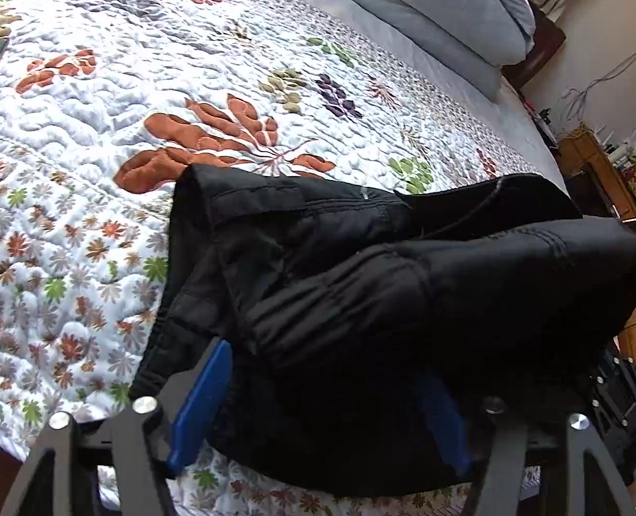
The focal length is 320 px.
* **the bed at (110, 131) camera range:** 175 millimeters
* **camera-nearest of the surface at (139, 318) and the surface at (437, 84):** the surface at (139, 318)
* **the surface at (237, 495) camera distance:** 128 millimeters
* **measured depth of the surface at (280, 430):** 137 millimeters
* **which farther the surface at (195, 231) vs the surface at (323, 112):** the surface at (323, 112)
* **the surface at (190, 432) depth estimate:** 70 millimeters
